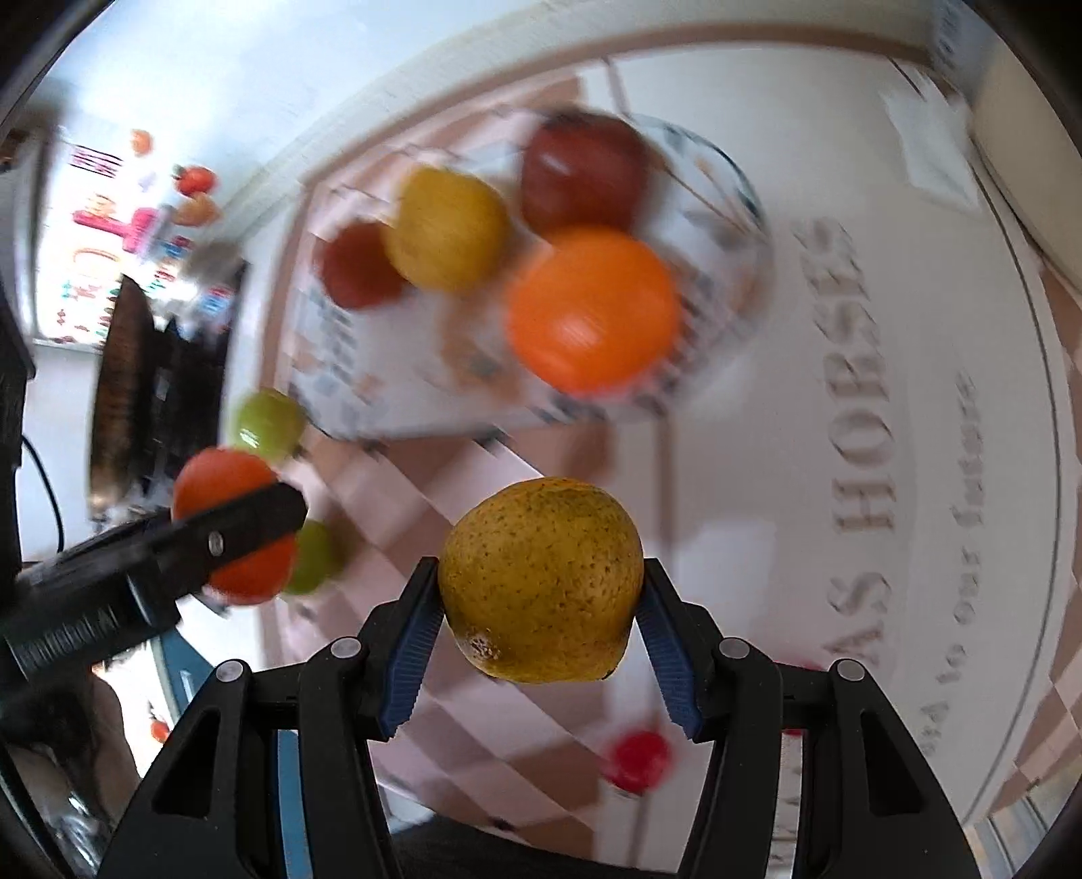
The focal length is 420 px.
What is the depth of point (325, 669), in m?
0.07
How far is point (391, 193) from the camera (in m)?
0.26
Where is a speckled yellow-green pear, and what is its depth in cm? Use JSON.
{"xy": [542, 566], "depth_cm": 9.2}
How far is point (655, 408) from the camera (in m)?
0.17
